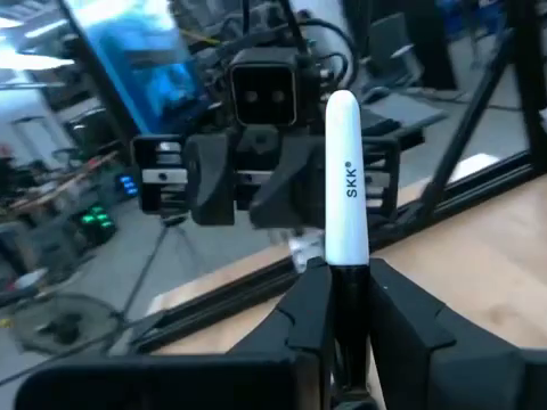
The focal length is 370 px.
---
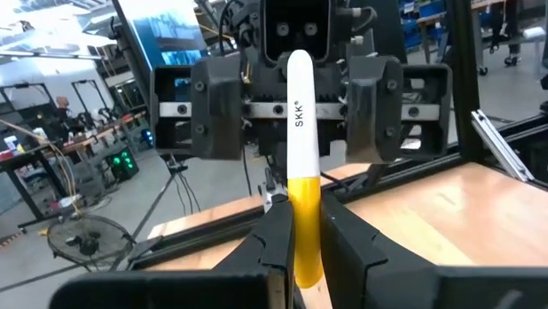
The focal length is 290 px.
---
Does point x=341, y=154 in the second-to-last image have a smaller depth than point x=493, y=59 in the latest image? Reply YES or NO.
YES.
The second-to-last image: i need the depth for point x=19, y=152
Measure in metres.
4.619 meters.
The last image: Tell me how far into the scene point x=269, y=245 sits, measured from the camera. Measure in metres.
0.068 meters.
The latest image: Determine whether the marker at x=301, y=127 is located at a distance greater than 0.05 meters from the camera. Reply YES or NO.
YES.
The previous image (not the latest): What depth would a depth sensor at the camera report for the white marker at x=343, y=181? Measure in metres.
0.101 meters.
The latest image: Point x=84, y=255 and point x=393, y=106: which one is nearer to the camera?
Point x=393, y=106.
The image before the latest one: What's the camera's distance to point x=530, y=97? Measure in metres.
0.517 meters.
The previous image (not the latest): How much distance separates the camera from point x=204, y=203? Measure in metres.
0.206 meters.
